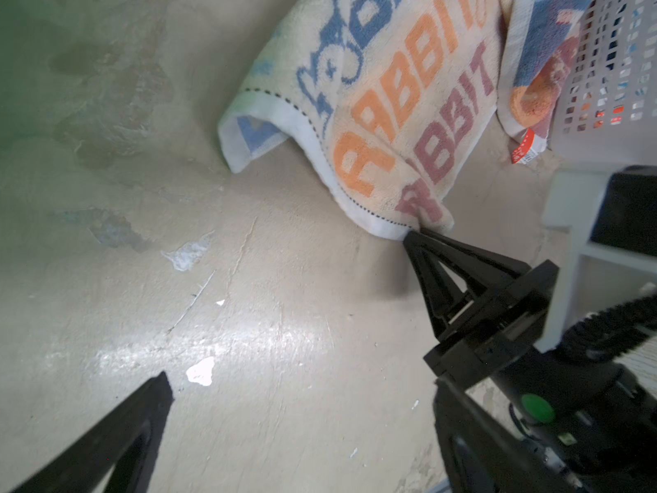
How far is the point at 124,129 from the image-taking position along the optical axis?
0.411 ft

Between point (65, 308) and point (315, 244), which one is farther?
point (315, 244)

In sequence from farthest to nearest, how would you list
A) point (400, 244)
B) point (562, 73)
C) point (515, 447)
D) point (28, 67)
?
point (562, 73), point (400, 244), point (28, 67), point (515, 447)

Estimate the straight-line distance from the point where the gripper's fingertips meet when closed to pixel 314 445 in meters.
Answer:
0.17

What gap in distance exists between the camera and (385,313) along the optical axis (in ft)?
0.82

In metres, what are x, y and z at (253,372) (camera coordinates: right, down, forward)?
(-0.052, 0.080, 0.185)

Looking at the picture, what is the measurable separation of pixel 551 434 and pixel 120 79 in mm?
297

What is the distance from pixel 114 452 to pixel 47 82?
141 millimetres

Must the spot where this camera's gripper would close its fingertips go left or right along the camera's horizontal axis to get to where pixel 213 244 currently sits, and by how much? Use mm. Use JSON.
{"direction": "left", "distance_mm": 59}

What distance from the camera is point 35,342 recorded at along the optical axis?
0.12 m

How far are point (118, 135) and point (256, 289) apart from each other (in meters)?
0.11

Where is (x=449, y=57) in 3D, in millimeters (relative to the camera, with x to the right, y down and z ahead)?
(104, -155, 248)

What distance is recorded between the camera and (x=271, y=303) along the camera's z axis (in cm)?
18.6

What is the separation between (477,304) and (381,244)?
0.254ft

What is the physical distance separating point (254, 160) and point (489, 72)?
0.26 m

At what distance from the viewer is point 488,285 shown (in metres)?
0.20

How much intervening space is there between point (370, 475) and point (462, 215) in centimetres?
25.2

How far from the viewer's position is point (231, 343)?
0.570 feet

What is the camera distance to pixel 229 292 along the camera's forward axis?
0.551ft

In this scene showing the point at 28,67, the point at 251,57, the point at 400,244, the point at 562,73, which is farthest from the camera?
the point at 562,73

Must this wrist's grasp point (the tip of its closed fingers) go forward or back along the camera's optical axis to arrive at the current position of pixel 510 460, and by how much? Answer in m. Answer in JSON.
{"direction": "back", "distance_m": 0.028}

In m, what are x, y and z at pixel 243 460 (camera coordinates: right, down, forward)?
(-0.060, 0.140, 0.192)

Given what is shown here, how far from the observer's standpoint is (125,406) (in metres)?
0.07

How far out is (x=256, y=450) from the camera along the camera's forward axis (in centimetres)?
19.6

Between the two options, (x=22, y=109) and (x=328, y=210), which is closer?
(x=22, y=109)

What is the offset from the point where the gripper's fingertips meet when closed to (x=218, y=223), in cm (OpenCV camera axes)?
(-5.6, -6.1, 6.3)

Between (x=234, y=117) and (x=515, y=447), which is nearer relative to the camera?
(x=515, y=447)
